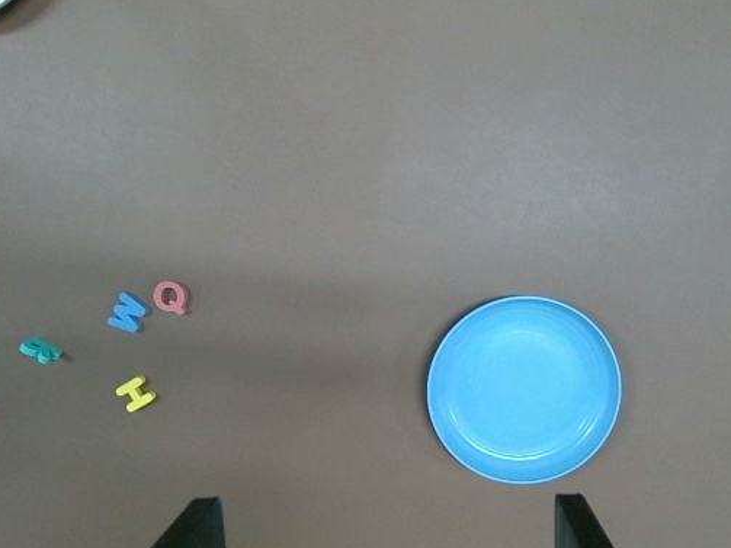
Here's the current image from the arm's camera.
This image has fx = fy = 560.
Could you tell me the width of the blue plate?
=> about 19.7 centimeters
